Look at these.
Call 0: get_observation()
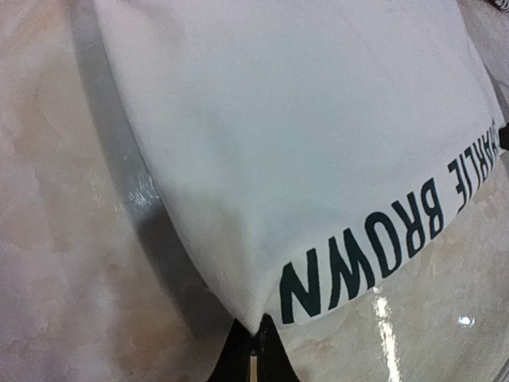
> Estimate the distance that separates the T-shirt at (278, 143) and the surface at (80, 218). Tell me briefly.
Looks like 8.1 cm.
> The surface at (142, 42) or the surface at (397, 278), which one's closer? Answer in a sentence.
The surface at (142, 42) sits closer.
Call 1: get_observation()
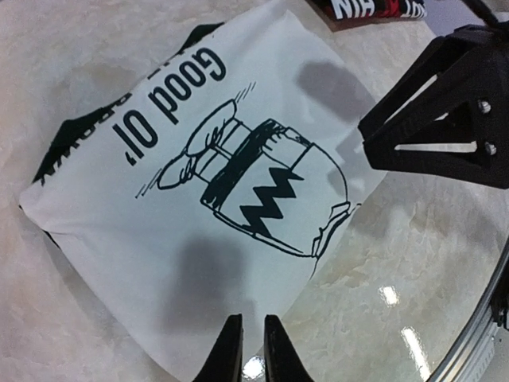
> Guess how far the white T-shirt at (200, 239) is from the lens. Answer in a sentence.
It's 16.7 cm away.
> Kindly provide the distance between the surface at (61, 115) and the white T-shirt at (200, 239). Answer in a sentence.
It's about 16.8 cm.
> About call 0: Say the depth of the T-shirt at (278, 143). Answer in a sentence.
I'd estimate 10.3 cm.
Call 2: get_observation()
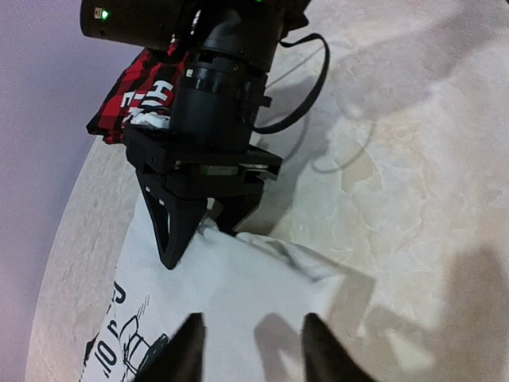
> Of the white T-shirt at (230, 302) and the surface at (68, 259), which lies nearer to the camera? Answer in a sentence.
I'd say the white T-shirt at (230, 302).
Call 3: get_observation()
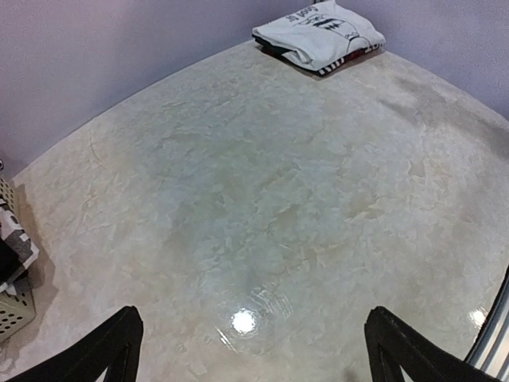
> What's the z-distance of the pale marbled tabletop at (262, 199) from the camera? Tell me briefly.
Roughly 33.7 cm.
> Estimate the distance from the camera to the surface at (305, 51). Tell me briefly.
Close to 46.3 cm.
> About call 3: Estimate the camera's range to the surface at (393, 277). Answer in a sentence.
The camera is 25.8 cm from the surface at (393, 277).
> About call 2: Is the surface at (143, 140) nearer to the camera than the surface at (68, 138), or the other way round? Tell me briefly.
The surface at (143, 140), I think.
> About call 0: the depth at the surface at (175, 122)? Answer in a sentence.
That's 9.1 cm.
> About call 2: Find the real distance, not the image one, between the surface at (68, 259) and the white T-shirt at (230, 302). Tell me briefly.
Close to 35.4 cm.
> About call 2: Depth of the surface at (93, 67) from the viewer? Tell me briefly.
Approximately 49.5 cm.
